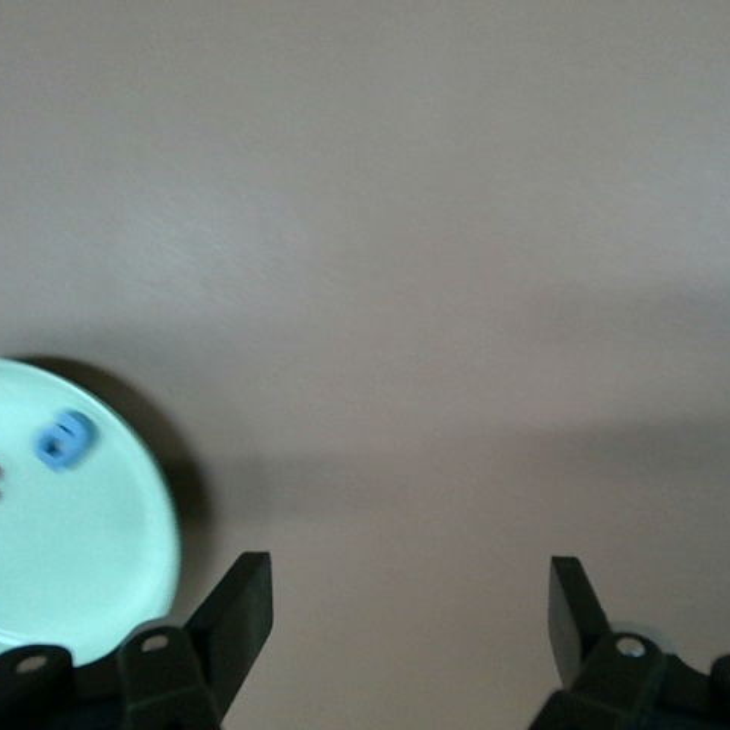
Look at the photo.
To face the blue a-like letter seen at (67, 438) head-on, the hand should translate 205 mm left and 9 mm up.
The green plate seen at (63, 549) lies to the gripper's left.
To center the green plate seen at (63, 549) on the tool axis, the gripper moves 219 mm left and 60 mm down.
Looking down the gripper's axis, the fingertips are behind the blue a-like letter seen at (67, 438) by 167 mm.
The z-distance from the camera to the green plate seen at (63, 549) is 349 mm.
